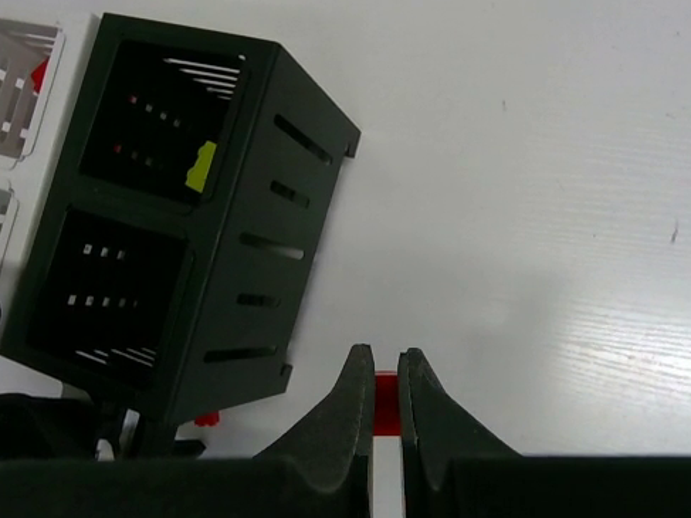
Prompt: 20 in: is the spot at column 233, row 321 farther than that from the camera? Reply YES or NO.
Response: NO

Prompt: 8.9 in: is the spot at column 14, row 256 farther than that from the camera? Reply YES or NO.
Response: YES

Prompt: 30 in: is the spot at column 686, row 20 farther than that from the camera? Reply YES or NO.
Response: NO

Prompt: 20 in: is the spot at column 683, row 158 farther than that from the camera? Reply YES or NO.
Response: NO

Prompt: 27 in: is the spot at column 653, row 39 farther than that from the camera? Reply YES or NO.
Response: NO

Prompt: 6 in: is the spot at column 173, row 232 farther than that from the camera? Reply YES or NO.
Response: YES

